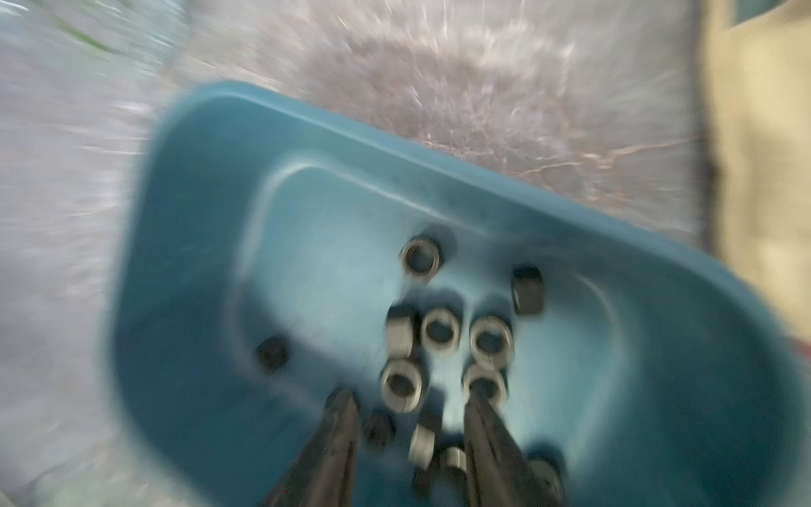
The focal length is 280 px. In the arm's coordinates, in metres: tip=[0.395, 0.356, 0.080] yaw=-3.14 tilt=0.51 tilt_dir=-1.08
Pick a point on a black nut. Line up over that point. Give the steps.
Black nut: pixel (528, 280)
Spot straight below the gripper: (432, 352)
Gap right in the image ≈ 0.044 m
Gap up in the image ≈ 0.036 m
Image right, in the arm's axes = (cos(yaw), sin(yaw)) = (cos(-3.14), sin(-3.14)) = (-1.000, -0.002)
Image up, in the arm's axes = (-sin(yaw), cos(yaw)) = (0.002, -1.000)
Move = gap right × image right + gap up × image up = 0.044 × (-1.000, -0.002) + 0.036 × (0.002, -1.000) = (-0.044, -0.036) m
Target = tip + move = (0.395, 0.356) + (-0.044, -0.036) = (0.351, 0.320) m
Distance to move = √((-0.044)² + (-0.036)²) = 0.057 m
Already lined up (within 0.02 m)? 0.057 ≥ 0.02, so no
